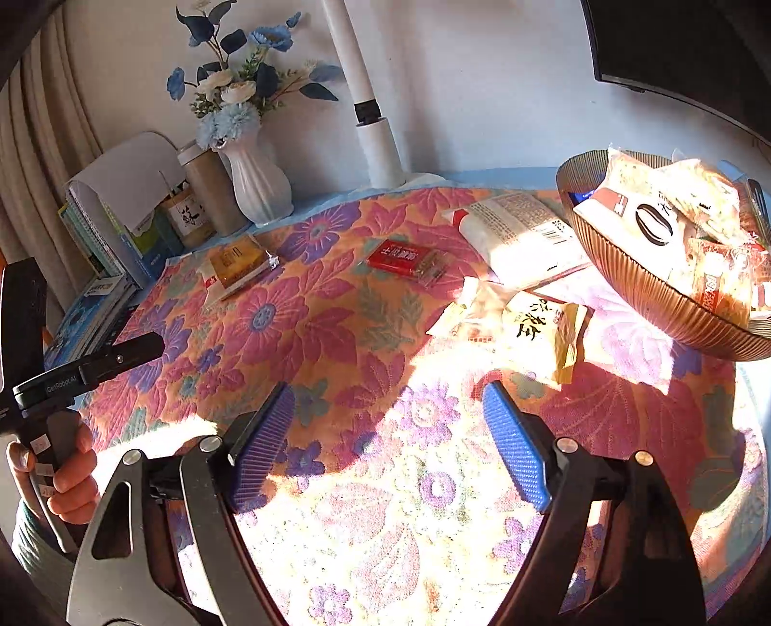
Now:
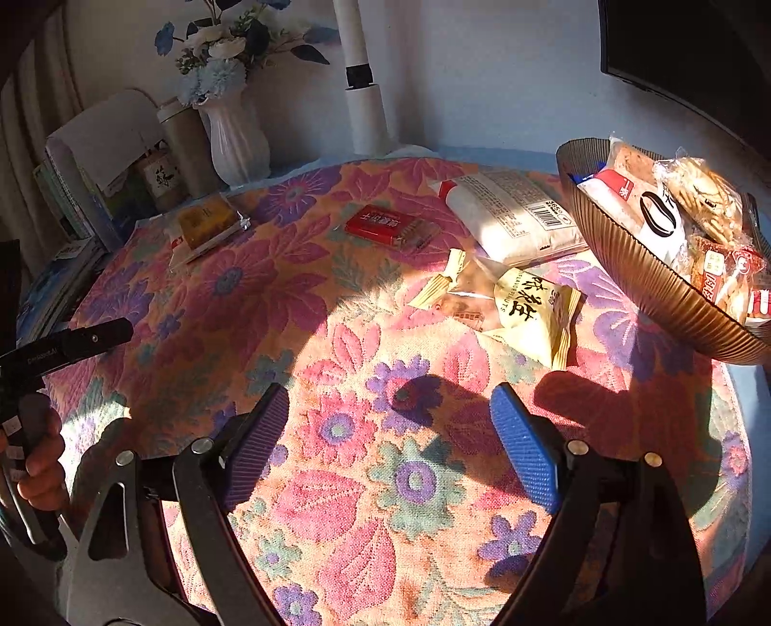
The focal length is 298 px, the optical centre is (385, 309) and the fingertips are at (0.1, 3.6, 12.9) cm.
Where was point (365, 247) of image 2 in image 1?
[387, 280]
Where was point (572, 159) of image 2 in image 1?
[573, 177]
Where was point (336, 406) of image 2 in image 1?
[367, 426]
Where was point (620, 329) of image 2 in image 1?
[627, 339]
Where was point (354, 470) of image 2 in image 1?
[384, 481]
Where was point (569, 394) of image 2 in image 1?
[576, 405]
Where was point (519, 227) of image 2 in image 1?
[527, 250]
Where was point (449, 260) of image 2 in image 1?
[463, 288]
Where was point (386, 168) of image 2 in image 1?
[402, 201]
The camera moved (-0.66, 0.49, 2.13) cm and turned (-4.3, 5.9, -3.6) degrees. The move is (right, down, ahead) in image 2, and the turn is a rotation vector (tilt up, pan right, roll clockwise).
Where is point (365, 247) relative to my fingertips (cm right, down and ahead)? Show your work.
Same point in image 1: (387, 280)
Lens distortion: small
Corrected for the turn = (387, 280) rotated by (4.3, -5.9, 3.6) degrees = (359, 256)
Shift in y = 256 - 247 = 9 px, too small to triangulate
Depth by eye: about 24.3 cm
Right of the camera = (x - centre x) * depth / focal length = (365 - 385) * 24.3 / 298 = -1.6 cm
Down from the camera = (y - centre y) * depth / focal length = (247 - 309) * 24.3 / 298 = -5.1 cm
From the fingertips = (right, down, depth) - fingertips = (-1.6, -5.1, 24.3) - (0.1, 3.6, 12.9) = (-1.7, -8.7, 11.4) cm
Would the fingertips close on that exact spot? no
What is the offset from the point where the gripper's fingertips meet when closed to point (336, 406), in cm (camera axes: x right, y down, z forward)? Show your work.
Same point in image 1: (367, 426)
Lens distortion: small
Corrected for the turn = (367, 426) rotated by (4.3, -5.9, 3.6) degrees = (330, 400)
Shift in x = 330 - 336 = -6 px, too small to triangulate
Depth by eye: about 15.4 cm
Right of the camera: about -2.7 cm
Down from the camera: about 5.3 cm
From the fingertips = (right, down, depth) - fingertips = (-2.7, 5.3, 15.4) - (0.1, 3.6, 12.9) = (-2.8, 1.7, 2.5) cm
Would the fingertips close on that exact spot? no
